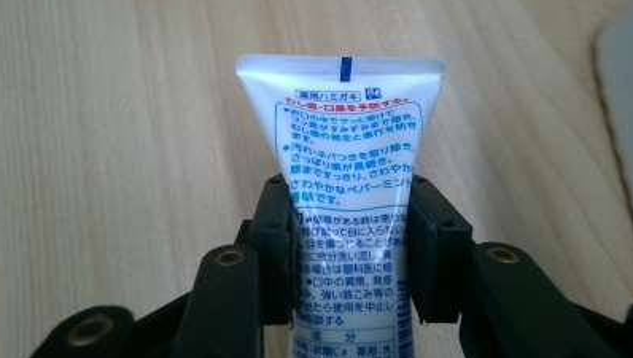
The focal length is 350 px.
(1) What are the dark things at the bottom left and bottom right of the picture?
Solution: They are the black jaws of a gripper.
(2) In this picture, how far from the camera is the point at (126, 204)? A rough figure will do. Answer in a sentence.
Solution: The distance between the camera and the point at (126, 204) comes out to 123 millimetres.
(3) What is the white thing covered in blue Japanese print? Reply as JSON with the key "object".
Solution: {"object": "toothpaste tube"}
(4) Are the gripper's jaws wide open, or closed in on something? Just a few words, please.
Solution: Closed in on something
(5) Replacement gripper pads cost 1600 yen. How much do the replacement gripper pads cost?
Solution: The replacement gripper pads cost 1600 yen.
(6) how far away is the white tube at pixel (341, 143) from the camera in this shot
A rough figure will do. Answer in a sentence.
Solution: The white tube at pixel (341, 143) sits 82 millimetres from the camera.
